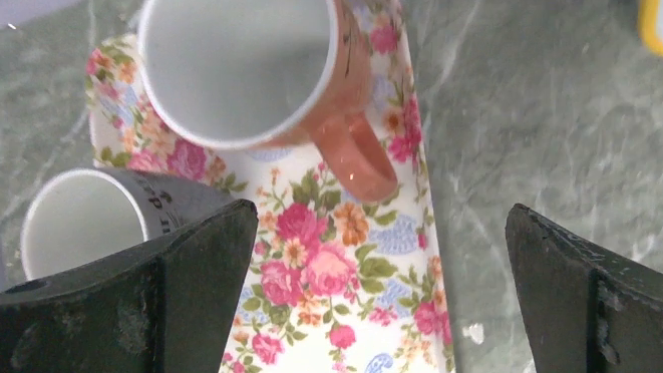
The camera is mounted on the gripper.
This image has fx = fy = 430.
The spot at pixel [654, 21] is 44 mm above the countertop.
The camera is 248 mm above the countertop.
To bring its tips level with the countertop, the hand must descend 103 mm.
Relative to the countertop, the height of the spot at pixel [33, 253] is 90 mm.
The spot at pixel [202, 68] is 85 mm above the countertop.
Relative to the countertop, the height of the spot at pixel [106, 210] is 65 mm.
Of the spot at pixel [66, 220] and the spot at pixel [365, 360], the spot at pixel [365, 360] is lower.
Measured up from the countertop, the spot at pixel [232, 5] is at 83 mm.
